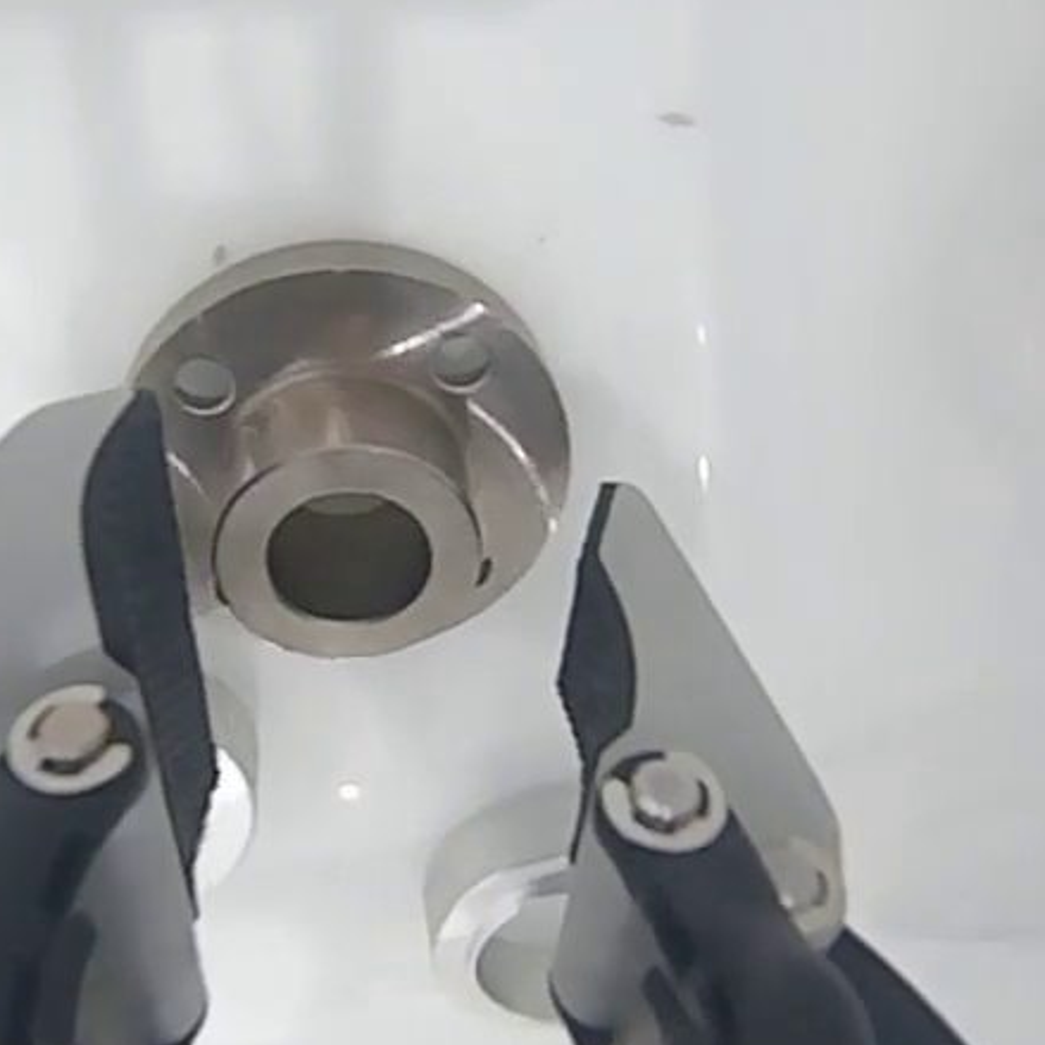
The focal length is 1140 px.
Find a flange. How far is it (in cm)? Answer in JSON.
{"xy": [510, 413], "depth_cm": 13.3}
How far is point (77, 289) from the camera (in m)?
0.135
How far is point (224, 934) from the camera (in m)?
0.204
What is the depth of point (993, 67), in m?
0.125
